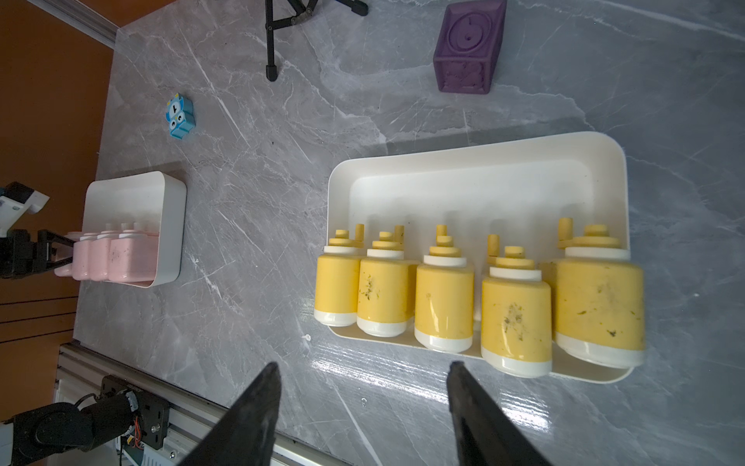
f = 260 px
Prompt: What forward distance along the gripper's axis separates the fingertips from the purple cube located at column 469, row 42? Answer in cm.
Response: Roughly 23.4 centimetres ahead of the tips.

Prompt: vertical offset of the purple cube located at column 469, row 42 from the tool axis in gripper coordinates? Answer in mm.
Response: The gripper should go 124 millimetres up.

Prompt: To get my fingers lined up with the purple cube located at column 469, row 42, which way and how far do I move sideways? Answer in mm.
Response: Something like 98 millimetres right.

